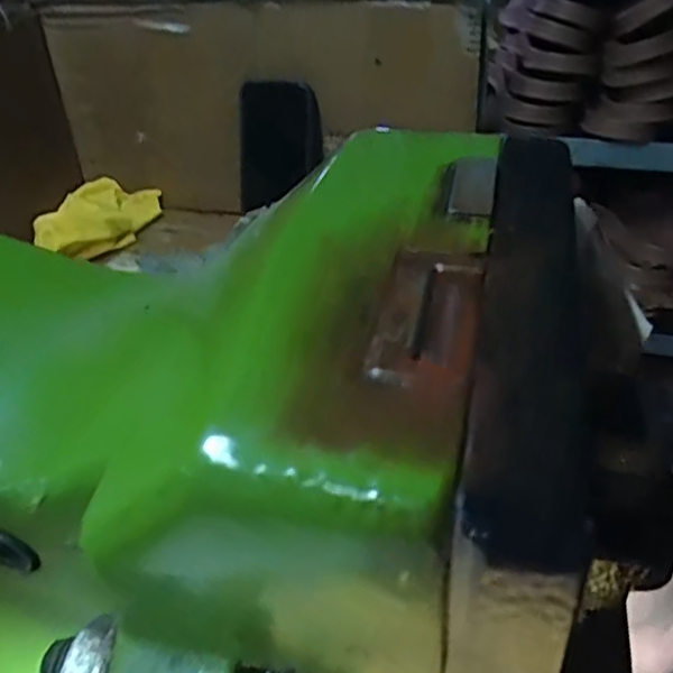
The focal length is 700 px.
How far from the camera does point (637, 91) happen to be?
674mm

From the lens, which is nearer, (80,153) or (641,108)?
(641,108)

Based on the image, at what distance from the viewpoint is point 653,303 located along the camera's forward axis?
2.356ft

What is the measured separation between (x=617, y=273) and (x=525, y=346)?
0.16 m

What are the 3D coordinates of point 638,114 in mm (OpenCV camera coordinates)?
(297, -217, 685)

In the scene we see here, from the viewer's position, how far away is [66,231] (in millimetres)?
754

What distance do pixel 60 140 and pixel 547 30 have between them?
0.58 meters

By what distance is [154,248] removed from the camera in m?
0.82

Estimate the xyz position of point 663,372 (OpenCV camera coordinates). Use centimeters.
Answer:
(39.9, 4.4, 85.2)

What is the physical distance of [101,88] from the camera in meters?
0.81

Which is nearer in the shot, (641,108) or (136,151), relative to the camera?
(641,108)

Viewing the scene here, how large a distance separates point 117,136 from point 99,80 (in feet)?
0.22

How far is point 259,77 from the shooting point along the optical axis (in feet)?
2.57

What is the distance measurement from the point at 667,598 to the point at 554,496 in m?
0.75

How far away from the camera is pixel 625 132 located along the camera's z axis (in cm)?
69.4

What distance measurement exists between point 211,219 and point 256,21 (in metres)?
0.23

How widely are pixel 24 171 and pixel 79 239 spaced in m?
0.12

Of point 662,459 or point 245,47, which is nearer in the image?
point 245,47

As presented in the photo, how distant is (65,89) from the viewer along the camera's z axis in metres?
0.83

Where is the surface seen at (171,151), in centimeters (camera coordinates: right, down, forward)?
(-19.9, -22.2, 84.0)

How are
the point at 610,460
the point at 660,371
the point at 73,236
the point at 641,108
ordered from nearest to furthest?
the point at 641,108, the point at 73,236, the point at 660,371, the point at 610,460

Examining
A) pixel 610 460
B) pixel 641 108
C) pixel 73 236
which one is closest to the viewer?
pixel 641 108

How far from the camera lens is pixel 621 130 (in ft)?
2.29
